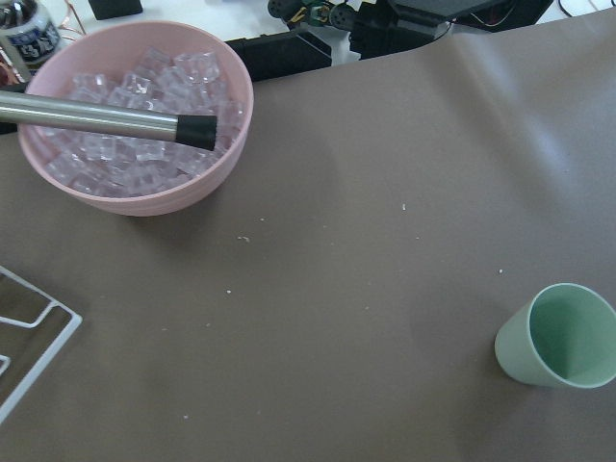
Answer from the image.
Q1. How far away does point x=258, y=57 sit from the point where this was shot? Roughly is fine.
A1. Roughly 18 inches from the viewpoint.

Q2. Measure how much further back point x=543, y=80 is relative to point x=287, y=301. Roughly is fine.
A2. Looks like 5 inches.

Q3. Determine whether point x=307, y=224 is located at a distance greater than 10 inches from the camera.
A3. yes

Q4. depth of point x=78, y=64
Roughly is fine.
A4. 16 inches or so.

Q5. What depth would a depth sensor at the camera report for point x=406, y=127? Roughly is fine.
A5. 19 inches or so.

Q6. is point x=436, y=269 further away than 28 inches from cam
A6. no

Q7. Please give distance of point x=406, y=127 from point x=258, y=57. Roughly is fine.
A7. Just about 7 inches.

